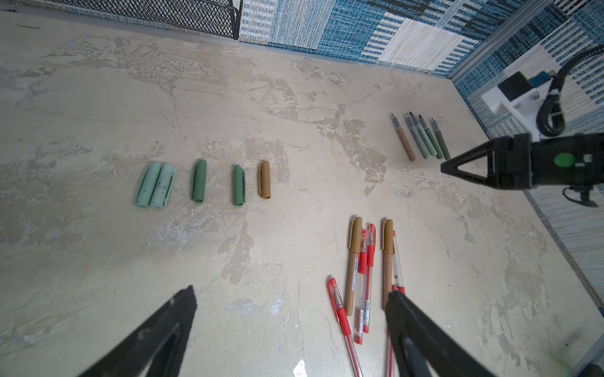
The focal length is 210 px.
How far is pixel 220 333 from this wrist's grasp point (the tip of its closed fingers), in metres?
0.198

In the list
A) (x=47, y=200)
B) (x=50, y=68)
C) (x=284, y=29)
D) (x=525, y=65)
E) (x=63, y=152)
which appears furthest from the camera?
(x=525, y=65)

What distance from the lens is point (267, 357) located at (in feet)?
0.805

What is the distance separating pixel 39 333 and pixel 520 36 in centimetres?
112.3

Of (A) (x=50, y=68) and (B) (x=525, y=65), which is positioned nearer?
(A) (x=50, y=68)

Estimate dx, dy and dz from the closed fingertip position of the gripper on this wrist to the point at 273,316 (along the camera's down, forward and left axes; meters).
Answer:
(0.106, 0.170, 0.020)

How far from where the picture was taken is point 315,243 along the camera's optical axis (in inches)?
12.65

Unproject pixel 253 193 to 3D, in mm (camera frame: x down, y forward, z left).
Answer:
(16, 322, 56)

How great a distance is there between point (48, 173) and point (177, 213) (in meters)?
0.147

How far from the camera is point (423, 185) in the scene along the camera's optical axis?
1.502 feet

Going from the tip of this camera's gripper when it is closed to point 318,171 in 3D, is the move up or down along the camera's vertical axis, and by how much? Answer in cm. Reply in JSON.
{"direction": "up", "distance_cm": 6.8}

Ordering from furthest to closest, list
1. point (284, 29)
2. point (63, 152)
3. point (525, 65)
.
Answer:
point (525, 65), point (284, 29), point (63, 152)

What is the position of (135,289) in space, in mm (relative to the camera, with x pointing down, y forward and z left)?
(110, 231, 169)

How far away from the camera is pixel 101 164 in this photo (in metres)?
0.270

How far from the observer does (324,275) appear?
0.305m

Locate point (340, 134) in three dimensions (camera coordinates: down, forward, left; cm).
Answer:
(-9.2, 43.6, -10.4)

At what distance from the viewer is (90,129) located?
282 mm

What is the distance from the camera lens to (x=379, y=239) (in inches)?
14.23

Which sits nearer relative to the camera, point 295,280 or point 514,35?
point 295,280

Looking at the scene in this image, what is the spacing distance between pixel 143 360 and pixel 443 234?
0.500 metres

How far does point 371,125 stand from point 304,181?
236mm

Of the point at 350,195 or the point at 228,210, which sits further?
the point at 350,195

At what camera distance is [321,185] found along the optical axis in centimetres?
36.8

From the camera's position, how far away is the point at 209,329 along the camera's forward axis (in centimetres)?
23.8

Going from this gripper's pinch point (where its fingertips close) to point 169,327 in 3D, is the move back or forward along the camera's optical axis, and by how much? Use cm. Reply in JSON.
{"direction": "back", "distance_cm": 1.9}

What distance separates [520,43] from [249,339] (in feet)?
3.190

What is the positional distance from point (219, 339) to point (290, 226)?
0.154m
